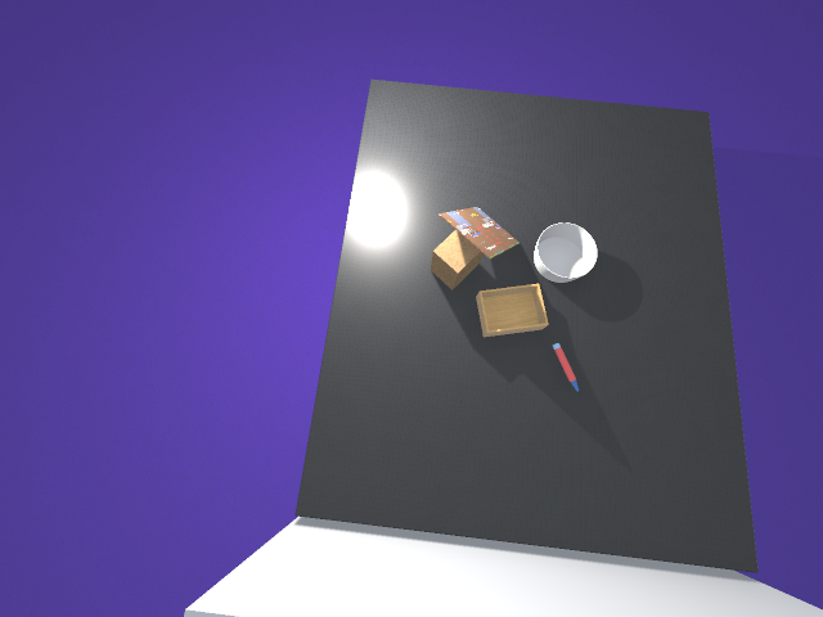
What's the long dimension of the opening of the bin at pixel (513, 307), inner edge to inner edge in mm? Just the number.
132

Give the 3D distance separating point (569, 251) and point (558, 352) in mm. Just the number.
264

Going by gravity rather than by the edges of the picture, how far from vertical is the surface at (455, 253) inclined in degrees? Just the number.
90

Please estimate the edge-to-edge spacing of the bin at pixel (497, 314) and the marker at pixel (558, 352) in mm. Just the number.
43

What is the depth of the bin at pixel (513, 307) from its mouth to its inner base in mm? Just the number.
44

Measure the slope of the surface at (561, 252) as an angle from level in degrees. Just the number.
0

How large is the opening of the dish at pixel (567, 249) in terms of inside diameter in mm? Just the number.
139

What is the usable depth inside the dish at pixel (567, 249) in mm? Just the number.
55

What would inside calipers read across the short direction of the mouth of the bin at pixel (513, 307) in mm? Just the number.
90

